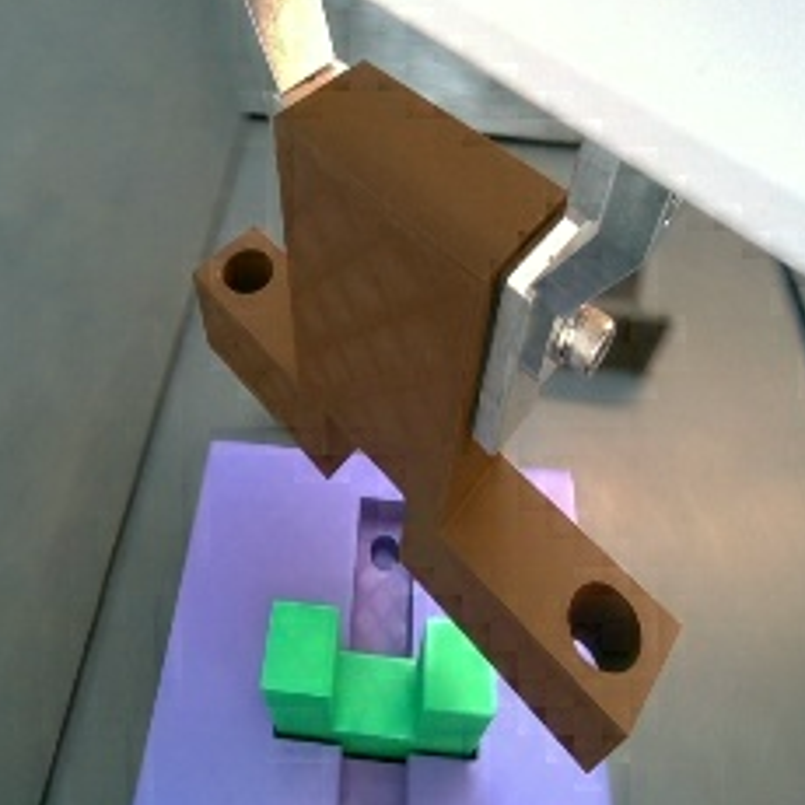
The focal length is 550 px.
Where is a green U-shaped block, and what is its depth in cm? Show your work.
Position in the image: (446, 698)
Opposite edges: (263, 671), (496, 699)
Apparent span = √((496 − 263)² + (699 − 671)²) = 235 px
Real span ≈ 10.0 cm
Depth = focal length × real span / apparent span = 550 × 10.0 / 235 = 23.4 cm
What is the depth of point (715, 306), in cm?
48.5
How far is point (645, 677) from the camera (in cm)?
14.9
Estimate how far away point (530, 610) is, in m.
0.157
